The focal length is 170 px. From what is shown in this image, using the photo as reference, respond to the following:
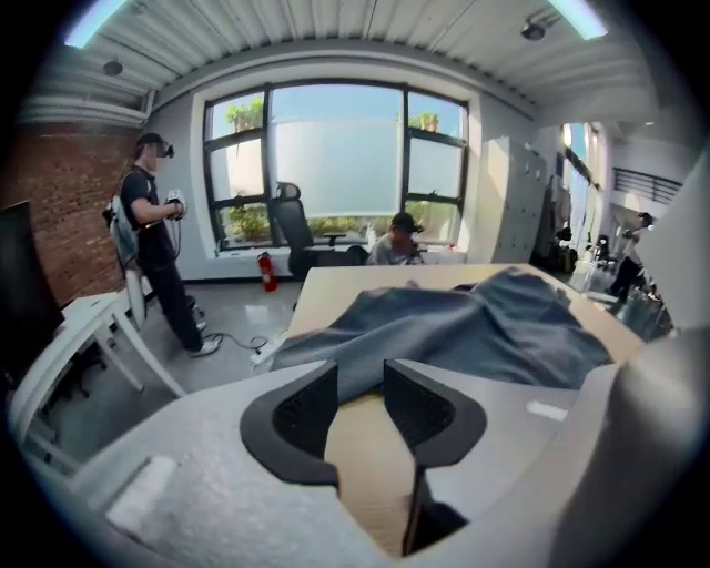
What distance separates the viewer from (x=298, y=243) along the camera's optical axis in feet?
4.243

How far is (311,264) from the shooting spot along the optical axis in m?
1.320

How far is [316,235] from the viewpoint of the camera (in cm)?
214.1

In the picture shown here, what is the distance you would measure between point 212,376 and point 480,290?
57.86 inches

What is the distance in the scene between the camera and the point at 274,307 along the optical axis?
5.007 feet

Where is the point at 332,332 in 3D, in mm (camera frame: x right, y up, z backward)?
(-38, -79, -248)

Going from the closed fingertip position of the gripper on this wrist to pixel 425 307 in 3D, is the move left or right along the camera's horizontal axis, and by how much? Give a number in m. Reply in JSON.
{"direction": "right", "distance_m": 0.112}

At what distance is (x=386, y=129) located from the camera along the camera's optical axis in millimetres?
1581

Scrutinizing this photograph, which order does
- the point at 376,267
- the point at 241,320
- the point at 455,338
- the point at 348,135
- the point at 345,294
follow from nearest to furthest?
the point at 455,338 < the point at 345,294 < the point at 376,267 < the point at 241,320 < the point at 348,135

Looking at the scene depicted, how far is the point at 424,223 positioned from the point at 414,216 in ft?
0.601

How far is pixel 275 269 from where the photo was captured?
1882 mm

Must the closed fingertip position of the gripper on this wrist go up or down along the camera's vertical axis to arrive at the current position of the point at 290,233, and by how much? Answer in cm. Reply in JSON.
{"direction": "up", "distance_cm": 41.5}

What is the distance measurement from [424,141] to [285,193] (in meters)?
1.791

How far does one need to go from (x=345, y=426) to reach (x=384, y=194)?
7.261ft

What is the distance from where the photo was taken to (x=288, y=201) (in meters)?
1.306

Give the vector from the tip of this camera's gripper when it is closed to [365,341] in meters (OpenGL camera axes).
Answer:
(0.003, -0.026, -0.102)

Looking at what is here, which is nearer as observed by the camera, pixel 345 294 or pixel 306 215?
pixel 345 294

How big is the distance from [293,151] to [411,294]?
87.00 inches

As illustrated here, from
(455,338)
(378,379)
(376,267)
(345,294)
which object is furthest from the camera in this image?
(376,267)

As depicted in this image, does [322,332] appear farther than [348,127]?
No

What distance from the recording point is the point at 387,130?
158.8 cm

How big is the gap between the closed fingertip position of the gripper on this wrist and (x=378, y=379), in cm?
8.5

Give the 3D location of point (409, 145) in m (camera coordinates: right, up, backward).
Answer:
(0.631, 1.628, -1.651)

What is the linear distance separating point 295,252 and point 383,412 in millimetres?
1262

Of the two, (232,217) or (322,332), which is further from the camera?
(232,217)

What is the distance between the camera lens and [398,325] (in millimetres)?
230

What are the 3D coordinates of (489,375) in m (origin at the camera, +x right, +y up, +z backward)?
(0.176, -0.126, -0.171)
